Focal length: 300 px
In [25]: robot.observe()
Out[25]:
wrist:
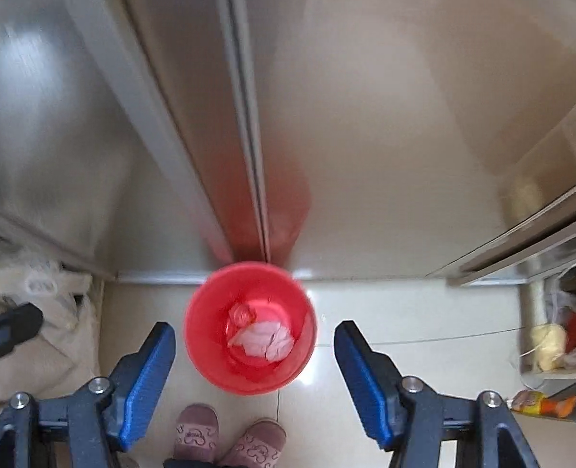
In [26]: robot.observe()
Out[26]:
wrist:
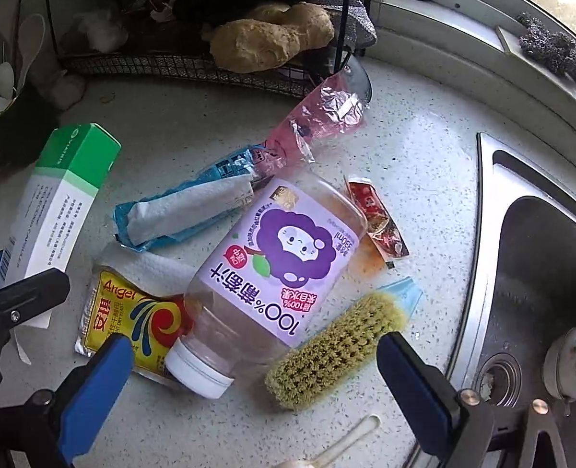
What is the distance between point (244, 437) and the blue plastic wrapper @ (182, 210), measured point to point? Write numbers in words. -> One hundred fifty-seven millimetres
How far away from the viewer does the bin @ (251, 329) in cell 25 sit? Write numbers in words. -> Five hundred seventy millimetres
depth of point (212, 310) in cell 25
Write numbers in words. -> Five hundred millimetres
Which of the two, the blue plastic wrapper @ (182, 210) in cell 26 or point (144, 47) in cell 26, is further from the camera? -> Point (144, 47) in cell 26
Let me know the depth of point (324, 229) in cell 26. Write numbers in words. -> One hundred fifty-seven millimetres
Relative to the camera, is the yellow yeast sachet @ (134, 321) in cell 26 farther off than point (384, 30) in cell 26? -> Nope
